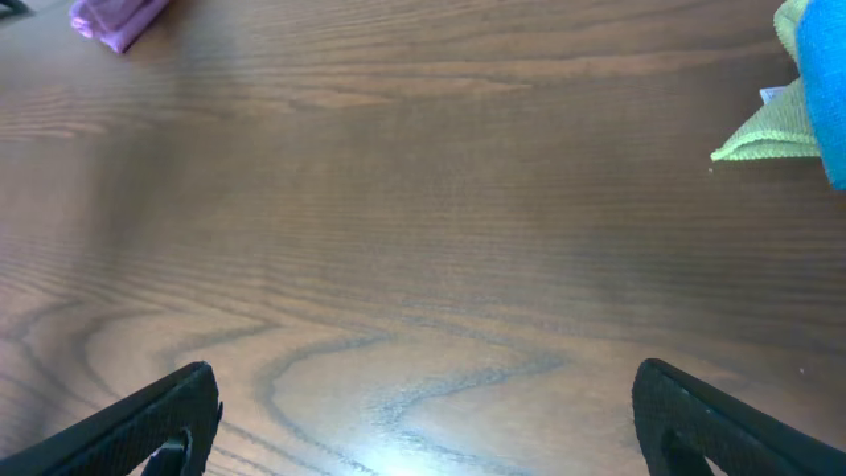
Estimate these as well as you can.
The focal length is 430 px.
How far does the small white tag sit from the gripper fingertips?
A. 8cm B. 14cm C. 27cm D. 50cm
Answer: C. 27cm
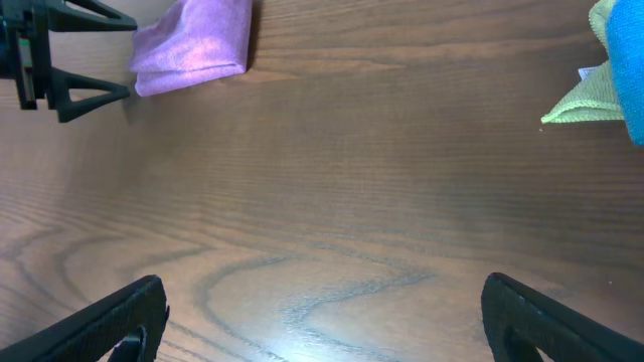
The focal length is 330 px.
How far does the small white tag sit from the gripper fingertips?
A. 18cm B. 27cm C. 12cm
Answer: B. 27cm
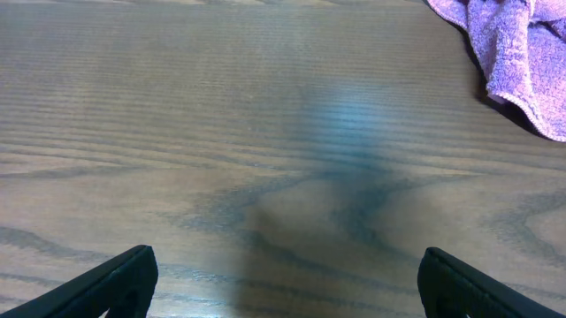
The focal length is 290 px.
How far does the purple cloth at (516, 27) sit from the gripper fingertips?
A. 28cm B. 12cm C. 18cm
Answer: A. 28cm
